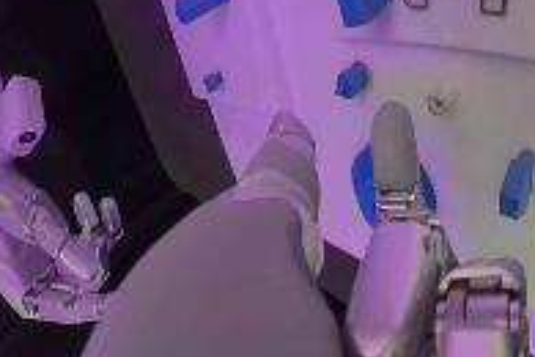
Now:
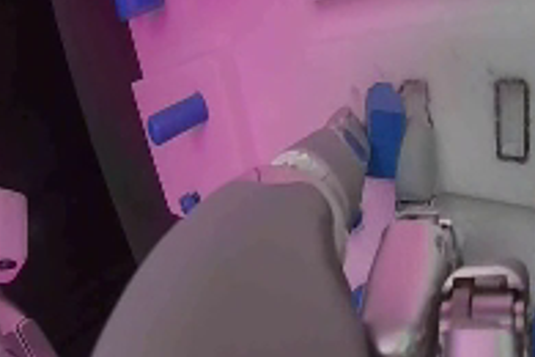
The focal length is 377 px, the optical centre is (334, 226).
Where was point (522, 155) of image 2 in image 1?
[502, 9]
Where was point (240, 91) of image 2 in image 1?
out of view
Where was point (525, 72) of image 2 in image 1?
out of view
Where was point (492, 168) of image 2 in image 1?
[477, 22]
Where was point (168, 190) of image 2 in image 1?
[191, 71]
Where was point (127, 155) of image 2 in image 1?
[149, 47]
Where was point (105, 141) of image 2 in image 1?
[127, 37]
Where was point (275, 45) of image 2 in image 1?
out of view
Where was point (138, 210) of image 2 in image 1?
[161, 99]
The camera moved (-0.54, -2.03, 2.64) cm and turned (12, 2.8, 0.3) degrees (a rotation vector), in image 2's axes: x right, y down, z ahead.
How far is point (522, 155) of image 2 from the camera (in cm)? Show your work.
In image 1: (502, 9)
Lens distortion: too large to triangulate
Depth: about 11.8 cm
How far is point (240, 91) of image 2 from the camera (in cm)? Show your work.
In image 1: out of view, so can't triangulate
Depth: about 21.1 cm
